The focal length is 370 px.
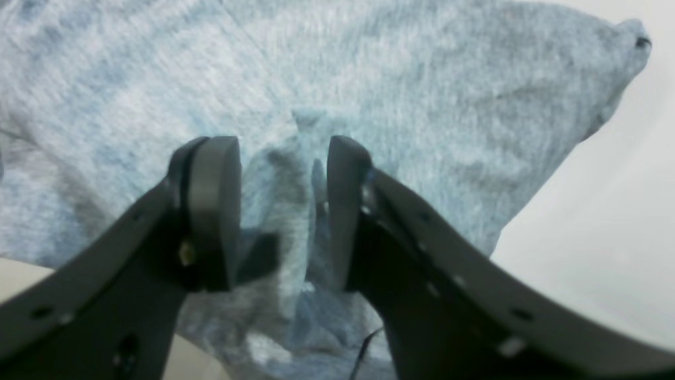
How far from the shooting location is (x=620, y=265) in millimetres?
195

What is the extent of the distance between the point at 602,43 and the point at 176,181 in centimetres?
17.8

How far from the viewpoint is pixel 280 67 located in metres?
0.158

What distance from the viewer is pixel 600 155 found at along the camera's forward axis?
0.613ft

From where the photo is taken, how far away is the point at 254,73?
132 millimetres

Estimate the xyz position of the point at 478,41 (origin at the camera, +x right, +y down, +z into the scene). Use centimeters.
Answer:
(6.0, -6.4, 16.3)

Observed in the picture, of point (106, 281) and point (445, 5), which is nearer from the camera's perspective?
point (106, 281)

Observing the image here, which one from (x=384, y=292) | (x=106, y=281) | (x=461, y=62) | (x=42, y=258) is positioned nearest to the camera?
(x=106, y=281)

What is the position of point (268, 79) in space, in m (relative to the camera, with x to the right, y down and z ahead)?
(-0.026, -0.041, 0.133)

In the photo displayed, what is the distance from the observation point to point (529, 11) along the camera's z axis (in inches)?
6.36

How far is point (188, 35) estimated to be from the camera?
0.425 ft

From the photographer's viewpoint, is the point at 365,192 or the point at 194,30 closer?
the point at 365,192

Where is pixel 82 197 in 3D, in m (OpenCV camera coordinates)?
(-0.094, 0.003, 0.125)

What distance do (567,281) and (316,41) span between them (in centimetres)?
16.7

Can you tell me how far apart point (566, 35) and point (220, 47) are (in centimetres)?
14.3

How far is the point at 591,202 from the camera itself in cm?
18.9

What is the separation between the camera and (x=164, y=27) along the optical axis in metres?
0.128

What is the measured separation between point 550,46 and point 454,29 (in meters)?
0.040

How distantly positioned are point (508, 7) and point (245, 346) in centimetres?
17.9

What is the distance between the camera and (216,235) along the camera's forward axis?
8.2 cm

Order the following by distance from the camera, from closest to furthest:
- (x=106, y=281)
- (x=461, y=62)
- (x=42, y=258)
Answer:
(x=106, y=281) < (x=42, y=258) < (x=461, y=62)

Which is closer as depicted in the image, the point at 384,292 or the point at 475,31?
the point at 384,292
